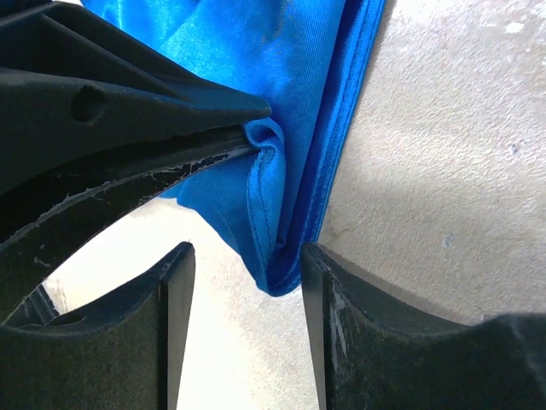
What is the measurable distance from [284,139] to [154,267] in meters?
0.070

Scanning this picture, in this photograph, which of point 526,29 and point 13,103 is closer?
point 13,103

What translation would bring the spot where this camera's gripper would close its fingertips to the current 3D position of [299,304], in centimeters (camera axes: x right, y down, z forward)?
(2.2, 2.6, 1.4)

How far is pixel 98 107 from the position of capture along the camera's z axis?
0.270 ft

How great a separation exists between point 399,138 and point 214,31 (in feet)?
0.323

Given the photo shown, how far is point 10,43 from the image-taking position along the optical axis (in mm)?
80

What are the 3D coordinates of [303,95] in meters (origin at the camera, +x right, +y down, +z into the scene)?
(0.011, -0.041, 0.140)

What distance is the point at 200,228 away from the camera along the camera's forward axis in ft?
0.691

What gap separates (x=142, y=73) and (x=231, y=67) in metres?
0.061

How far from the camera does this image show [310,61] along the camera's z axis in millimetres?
136

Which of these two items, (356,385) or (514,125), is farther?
(514,125)

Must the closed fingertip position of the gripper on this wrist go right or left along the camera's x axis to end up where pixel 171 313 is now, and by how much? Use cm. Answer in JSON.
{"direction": "left", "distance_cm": 1.7}

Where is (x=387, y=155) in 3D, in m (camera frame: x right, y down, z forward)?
(0.039, -0.017, 0.129)

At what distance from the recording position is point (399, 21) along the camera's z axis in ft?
0.403

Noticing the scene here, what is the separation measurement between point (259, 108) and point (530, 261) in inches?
3.75

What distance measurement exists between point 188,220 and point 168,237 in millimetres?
28

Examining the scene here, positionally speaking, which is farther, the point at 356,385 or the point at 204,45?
the point at 204,45

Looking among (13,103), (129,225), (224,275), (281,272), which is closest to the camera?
(13,103)

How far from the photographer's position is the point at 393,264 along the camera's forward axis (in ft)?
0.430

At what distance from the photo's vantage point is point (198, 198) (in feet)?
0.513

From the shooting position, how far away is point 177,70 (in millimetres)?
132

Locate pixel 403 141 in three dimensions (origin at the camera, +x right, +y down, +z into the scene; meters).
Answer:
(0.043, -0.021, 0.125)

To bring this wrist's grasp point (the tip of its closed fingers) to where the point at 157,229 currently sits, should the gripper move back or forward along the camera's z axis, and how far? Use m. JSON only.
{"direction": "forward", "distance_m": 0.097}

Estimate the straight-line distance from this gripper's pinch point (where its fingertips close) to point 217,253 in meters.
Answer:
0.057

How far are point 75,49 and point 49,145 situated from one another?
1.67 inches

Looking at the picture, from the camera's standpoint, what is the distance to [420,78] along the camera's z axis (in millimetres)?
120

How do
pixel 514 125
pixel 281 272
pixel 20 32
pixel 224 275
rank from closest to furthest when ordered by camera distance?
pixel 20 32 < pixel 514 125 < pixel 281 272 < pixel 224 275
